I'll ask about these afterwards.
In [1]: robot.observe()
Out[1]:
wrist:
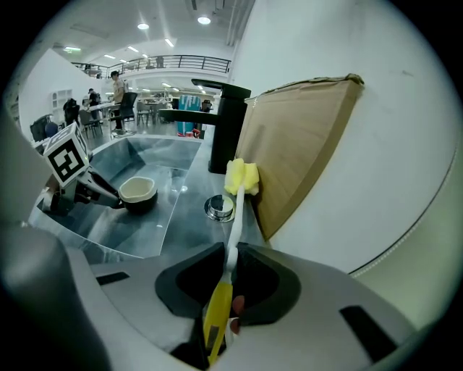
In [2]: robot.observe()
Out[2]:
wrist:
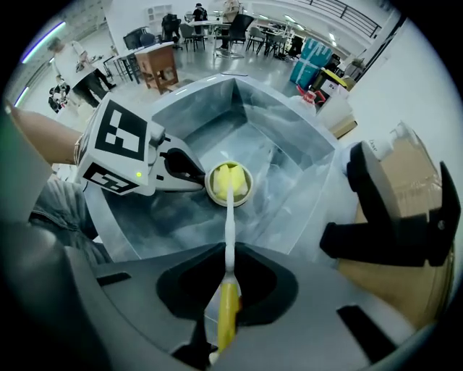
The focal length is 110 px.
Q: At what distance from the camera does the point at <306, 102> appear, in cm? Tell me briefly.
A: 50.4 cm, roughly.
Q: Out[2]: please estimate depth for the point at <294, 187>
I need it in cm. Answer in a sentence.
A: The depth is 30.4 cm.
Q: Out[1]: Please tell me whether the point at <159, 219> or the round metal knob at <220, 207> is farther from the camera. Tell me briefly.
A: the point at <159, 219>
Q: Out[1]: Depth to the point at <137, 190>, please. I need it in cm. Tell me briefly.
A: 24.6 cm.
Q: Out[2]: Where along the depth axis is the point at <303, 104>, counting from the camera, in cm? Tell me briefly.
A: 51.5 cm from the camera.
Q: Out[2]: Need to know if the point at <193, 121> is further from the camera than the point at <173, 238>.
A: Yes.
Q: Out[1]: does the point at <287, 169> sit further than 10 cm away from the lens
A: Yes.
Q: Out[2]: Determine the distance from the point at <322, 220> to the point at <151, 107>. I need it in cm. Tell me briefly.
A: Estimated: 39.9 cm.
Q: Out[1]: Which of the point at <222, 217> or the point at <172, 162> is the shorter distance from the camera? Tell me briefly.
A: The point at <222, 217>, it seems.
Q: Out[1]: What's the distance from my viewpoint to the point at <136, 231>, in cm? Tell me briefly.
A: Roughly 20.3 cm.
